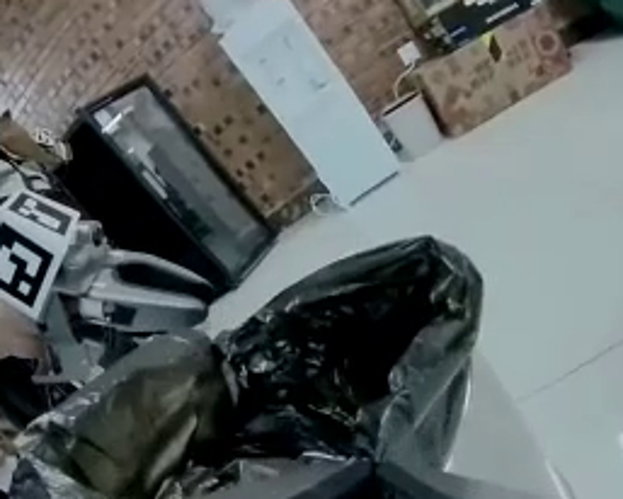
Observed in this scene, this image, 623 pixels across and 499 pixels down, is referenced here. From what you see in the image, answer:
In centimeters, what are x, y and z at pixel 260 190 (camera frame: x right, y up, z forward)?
(-28.0, 32.5, 202.1)

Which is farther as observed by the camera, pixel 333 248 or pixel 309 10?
pixel 309 10

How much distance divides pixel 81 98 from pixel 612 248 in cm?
237.7

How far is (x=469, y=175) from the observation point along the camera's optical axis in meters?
1.07

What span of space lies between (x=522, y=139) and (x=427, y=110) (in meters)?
0.53

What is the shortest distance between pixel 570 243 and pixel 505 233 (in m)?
0.17

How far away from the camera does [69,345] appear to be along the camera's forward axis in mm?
284

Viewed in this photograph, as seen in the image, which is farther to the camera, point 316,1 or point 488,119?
point 316,1

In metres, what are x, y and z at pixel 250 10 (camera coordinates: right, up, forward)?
(-0.251, 0.901, 1.286)

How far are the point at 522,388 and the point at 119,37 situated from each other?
2228 mm

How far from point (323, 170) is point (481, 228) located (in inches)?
33.68

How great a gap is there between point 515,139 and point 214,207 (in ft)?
4.52

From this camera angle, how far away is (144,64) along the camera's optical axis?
1.77m

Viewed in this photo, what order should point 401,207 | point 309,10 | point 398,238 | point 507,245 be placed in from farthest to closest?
point 309,10
point 401,207
point 398,238
point 507,245

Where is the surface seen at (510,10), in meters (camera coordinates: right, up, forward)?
(0.748, 0.978, 1.196)

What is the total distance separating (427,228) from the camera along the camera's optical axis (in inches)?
38.13

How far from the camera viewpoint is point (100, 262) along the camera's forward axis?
0.33 meters

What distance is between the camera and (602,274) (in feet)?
1.51

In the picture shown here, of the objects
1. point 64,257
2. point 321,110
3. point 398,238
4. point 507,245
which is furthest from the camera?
point 321,110

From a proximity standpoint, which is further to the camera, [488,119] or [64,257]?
[488,119]

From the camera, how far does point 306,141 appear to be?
1478 millimetres

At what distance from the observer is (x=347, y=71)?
68.47 inches

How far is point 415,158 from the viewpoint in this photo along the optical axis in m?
1.54
